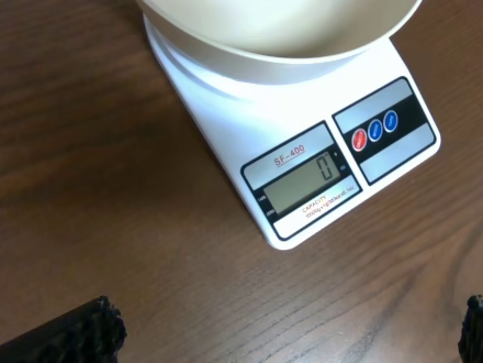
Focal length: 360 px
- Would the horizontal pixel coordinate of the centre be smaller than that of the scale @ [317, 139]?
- Yes.
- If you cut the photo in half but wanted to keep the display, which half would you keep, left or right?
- Right.
